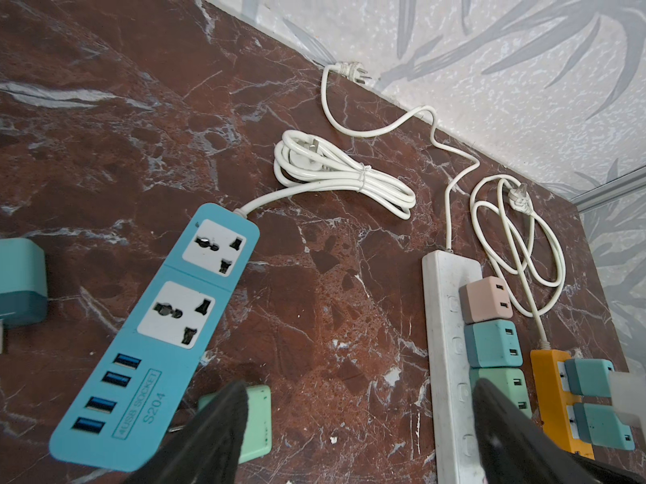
[request] Which side of the gripper, from the camera's view, would an incorrect description put the orange strip at (552,398) on, left or right?
[reply] left
[request] Which way would a fan aimed from the loose mint-green plug at the orange strip at (552,398) push the air, right or left as seen by the camera?
[reply] right
[request] To find the blue power strip at (162,327) in a copy of this photo flipped top-to-bottom, should you look on the right or left?
[reply] left
[request] Trimming a strip off just one side edge, which side, right or left, would you crop to cut out the loose mint-green plug but keep the blue power strip at (162,327)?
[reply] right
[request] Suppose the blue power strip at (162,327) and the orange strip at (552,398) were shifted, keeping their distances from the camera, so it looked straight through both. Which would be in front, the orange strip at (552,398) or the blue power strip at (162,327)?
[reply] the blue power strip
